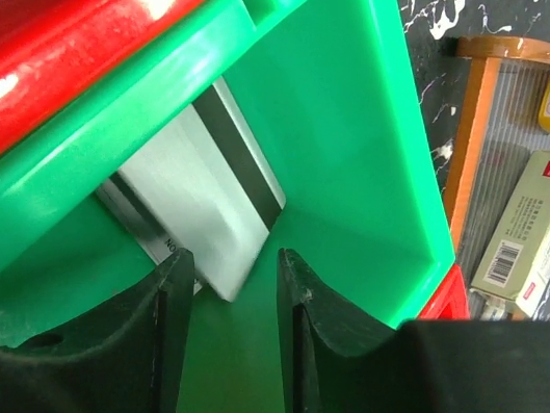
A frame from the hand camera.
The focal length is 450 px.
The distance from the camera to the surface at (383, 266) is six inches.
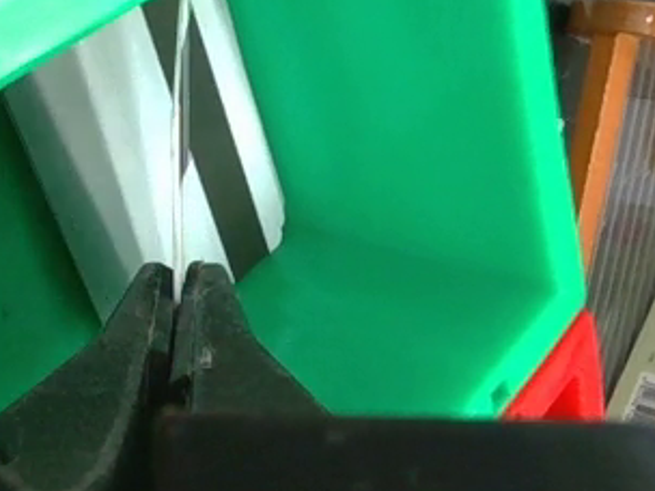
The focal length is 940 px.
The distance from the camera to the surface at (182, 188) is eight inches.
